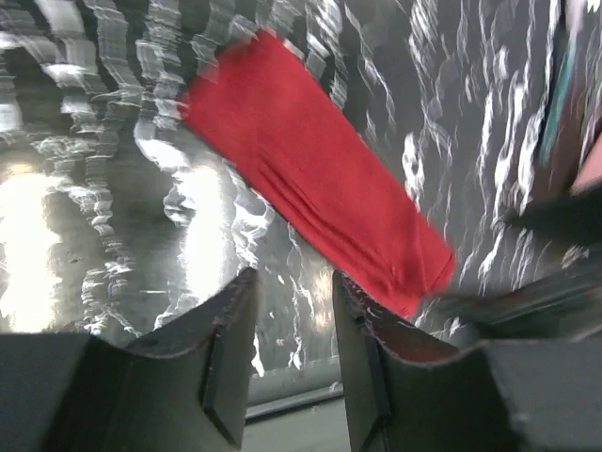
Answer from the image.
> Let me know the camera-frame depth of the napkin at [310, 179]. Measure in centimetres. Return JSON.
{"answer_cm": 27.4}
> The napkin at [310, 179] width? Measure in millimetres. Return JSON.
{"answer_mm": 86}
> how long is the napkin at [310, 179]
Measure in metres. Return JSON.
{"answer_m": 0.259}
